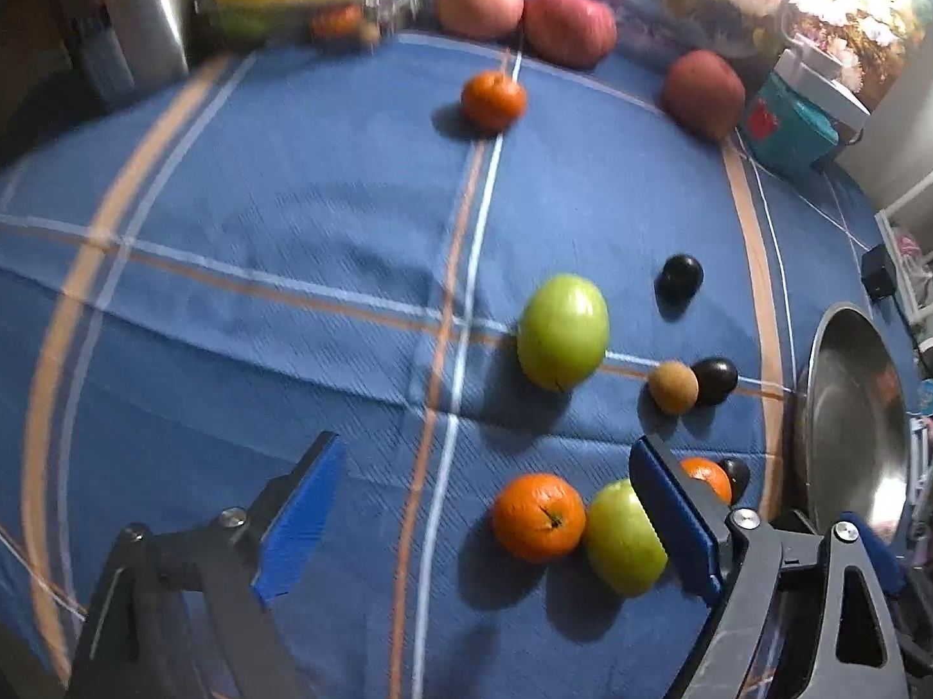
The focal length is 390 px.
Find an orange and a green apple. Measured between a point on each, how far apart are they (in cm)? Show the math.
Orange: at (538, 518), depth: about 13.0 cm
Green apple: at (563, 324), depth: about 15.2 cm
Offset in the image plane: about 7.2 cm
Depth offset = 15.2 - 13.0 = 2.2 cm
Distance = sqrt(offset in the image plane^2 + depth offset^2) = sqrt(7.2^2 + 2.2^2) = 7.5 cm
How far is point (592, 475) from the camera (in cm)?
16.6
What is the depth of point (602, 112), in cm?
25.6
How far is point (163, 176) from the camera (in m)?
0.167
